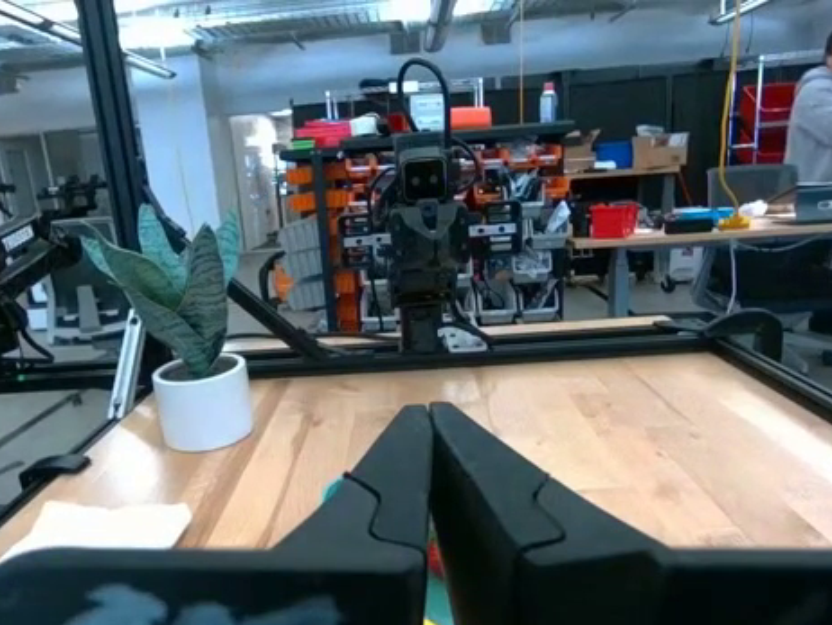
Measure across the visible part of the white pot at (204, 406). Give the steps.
Actual size ≈ 8.9 cm
Edges: (158, 410), (249, 397)
Size in pixels = sqrt((249 - 158)^2 + (410 - 397)^2) = 92 px
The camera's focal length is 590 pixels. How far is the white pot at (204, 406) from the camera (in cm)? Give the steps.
Depth = focal length * actual size / size in pixels = 590 * 8.9 / 92 = 57.1 cm
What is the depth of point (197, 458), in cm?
56.4
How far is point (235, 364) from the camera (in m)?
0.619
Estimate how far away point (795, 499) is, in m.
0.418
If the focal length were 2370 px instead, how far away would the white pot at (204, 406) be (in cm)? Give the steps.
Depth = focal length * actual size / size in pixels = 2370 * 8.9 / 92 = 229.3 cm
